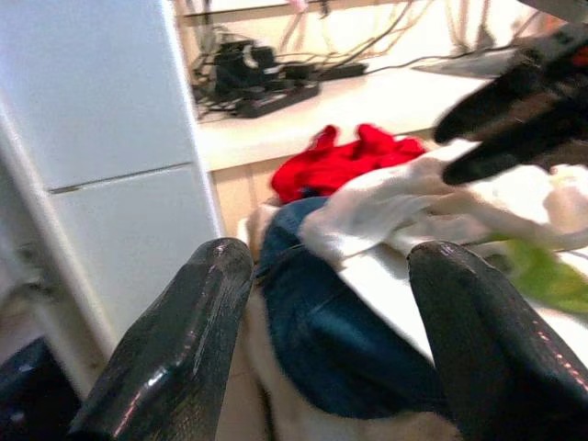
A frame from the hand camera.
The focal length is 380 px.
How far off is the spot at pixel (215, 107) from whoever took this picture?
approx. 87.0 centimeters
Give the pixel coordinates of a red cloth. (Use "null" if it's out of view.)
(341, 161)
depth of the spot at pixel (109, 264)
approx. 34.2 centimeters
